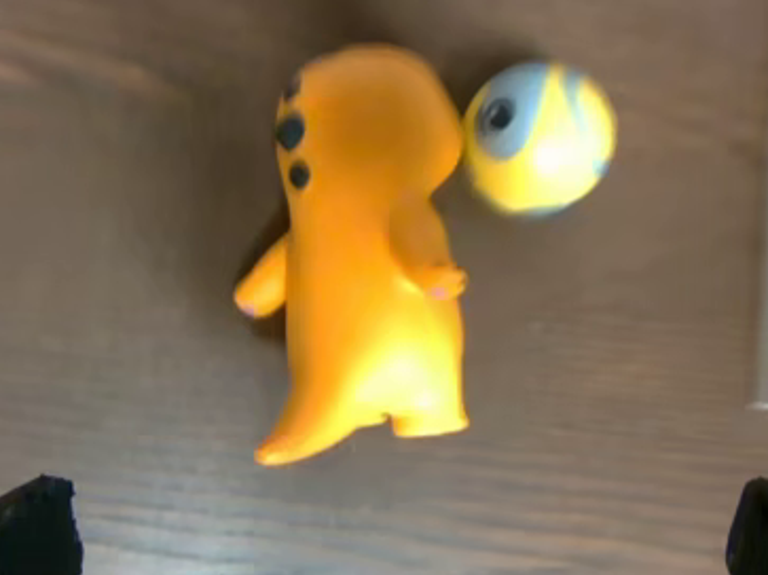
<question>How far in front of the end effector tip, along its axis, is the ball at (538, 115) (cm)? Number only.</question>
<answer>17.2</answer>
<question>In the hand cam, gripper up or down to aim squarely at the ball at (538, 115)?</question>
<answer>up</answer>
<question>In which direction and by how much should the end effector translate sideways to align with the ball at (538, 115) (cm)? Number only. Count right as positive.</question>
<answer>5.1</answer>
